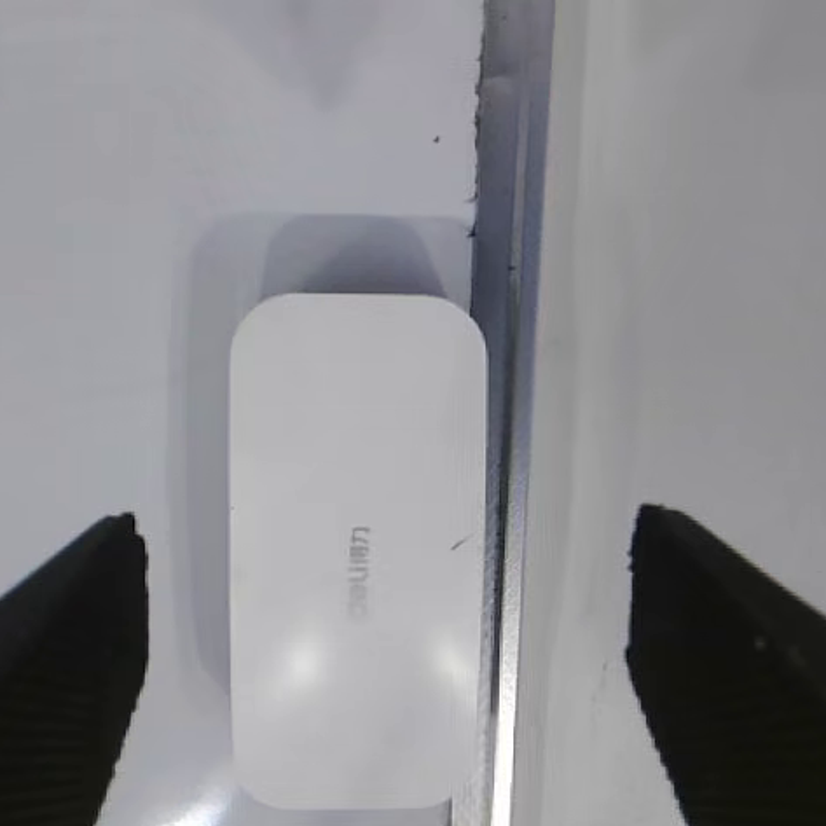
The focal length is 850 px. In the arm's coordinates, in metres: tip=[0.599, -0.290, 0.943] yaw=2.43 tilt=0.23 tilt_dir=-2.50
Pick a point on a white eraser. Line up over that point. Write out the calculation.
White eraser: pixel (358, 388)
Going straight down, the gripper lands at: (362, 420)
Offset right in the image: about 0.000 m
Offset up in the image: about 0.008 m
Image right, in the arm's axes = (cos(yaw), sin(yaw)) = (cos(2.43), sin(2.43)) = (-0.757, 0.653)
Image up, in the arm's axes = (-sin(yaw), cos(yaw)) = (-0.653, -0.757)
Move = offset right * image right + offset up * image up = 0.000 * (-0.757, 0.653) + 0.008 * (-0.653, -0.757) = (-0.005, -0.006) m
Goal = tip + move = (0.599, -0.290) + (-0.005, -0.006) = (0.594, -0.296) m
Distance to move = sqrt((-0.005)^2 + (-0.006)^2) = 0.008 m
Lined up before moving (within 0.02 m)? 0.008 < 0.02, so yes
